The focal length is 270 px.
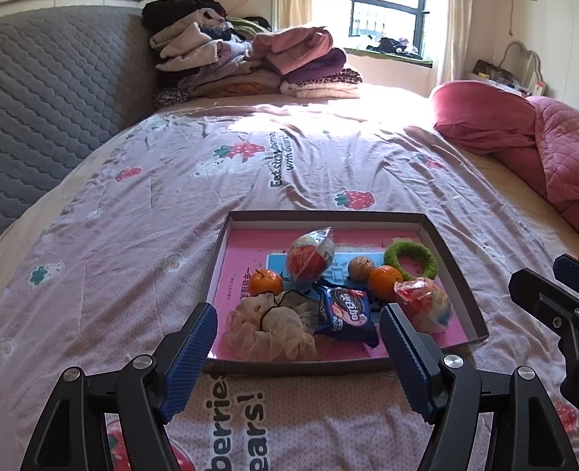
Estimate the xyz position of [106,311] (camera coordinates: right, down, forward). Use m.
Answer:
(-0.224, 0.092, 0.266)

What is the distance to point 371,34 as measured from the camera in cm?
256.0

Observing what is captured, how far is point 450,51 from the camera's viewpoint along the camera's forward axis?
1.932 m

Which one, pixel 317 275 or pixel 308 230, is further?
pixel 308 230

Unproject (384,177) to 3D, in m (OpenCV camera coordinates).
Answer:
(0.193, -0.120, 0.522)

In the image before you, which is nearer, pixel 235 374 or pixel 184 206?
pixel 235 374

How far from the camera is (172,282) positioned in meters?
0.312

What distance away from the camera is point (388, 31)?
2.520m

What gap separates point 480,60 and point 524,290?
347.1 cm

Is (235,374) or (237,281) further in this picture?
(237,281)

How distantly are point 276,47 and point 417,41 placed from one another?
9.232 feet

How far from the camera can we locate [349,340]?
0.831 ft

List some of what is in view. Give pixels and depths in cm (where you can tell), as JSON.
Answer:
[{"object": "grey quilted headboard", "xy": [33, 109]}, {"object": "pink strawberry-print sheet", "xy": [86, 250], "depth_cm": 34.3}]

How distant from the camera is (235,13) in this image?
189.2 cm

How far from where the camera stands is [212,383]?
0.738ft

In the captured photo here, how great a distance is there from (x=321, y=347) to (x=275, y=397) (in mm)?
64

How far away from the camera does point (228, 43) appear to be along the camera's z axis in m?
1.021

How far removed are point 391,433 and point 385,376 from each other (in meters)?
0.061
